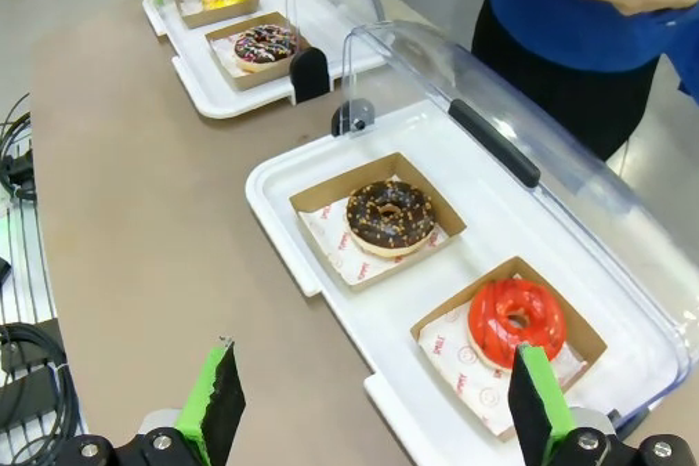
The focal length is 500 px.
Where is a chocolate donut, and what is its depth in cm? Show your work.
Pixel: (390, 215)
Endpoints: (347, 219), (435, 219)
Apparent size = 435 - 347 = 88 px
Real size ~ 9.1 cm
Distance from the camera = focal length * real size / apparent size = 500 * 9.1 / 88 = 51.7 cm
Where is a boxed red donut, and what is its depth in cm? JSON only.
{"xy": [477, 380], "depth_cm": 43.3}
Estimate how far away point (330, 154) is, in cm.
58.3
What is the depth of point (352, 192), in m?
0.562
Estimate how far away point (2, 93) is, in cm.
210.2
